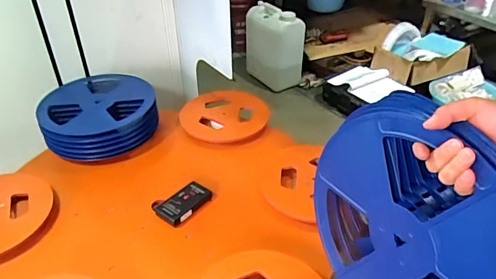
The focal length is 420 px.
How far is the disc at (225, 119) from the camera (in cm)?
129.9
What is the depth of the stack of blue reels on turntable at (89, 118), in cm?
120.6
